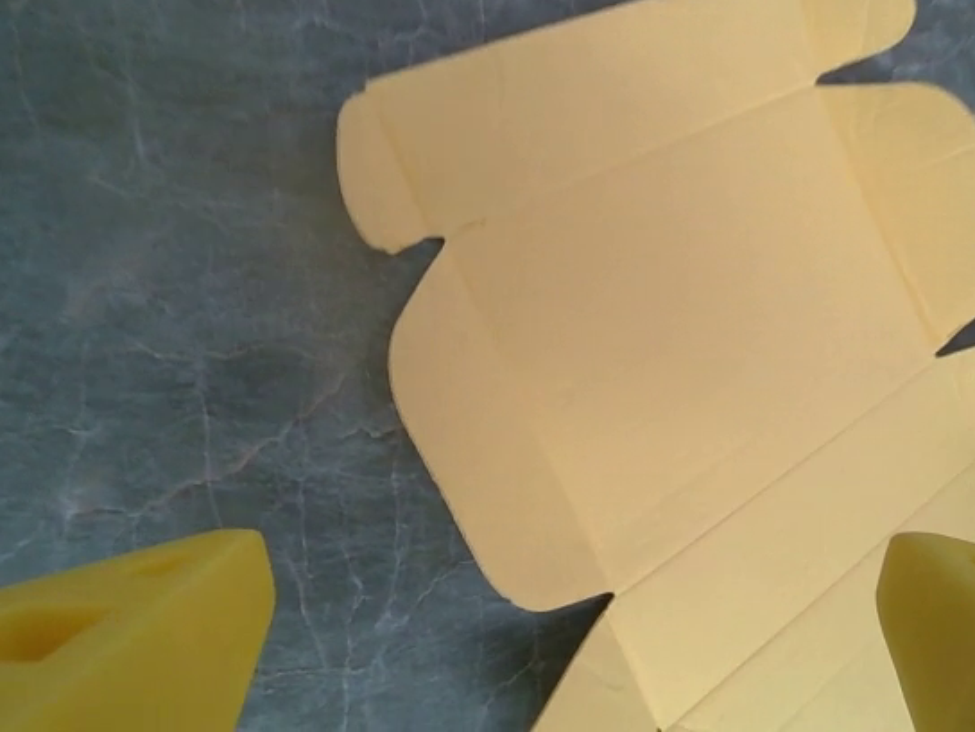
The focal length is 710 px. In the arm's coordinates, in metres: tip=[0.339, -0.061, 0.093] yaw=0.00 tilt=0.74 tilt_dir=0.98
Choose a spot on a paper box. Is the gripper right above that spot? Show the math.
Paper box: pixel (678, 400)
Going straight down, the gripper lands at: (421, 494)
Error right in the image ~ 0.071 m
Error up in the image ~ 0.021 m
Image right, in the arm's axes = (cos(yaw), sin(yaw)) = (cos(0.00), sin(0.00)) = (1.000, 0.000)
Image up, in the arm's axes = (-sin(yaw), cos(yaw)) = (0.000, 1.000)
Move = error right * image right + error up * image up = 0.071 * (1.000, 0.000) + 0.021 * (0.000, 1.000) = (0.071, 0.021) m
New position = tip + move = (0.339, -0.061) + (0.071, 0.021) = (0.410, -0.040) m
Distance to move = sqrt(0.071**2 + 0.021**2) = 0.074 m
Lined up (within 0.02 m)? 0.074 >= 0.02, so no
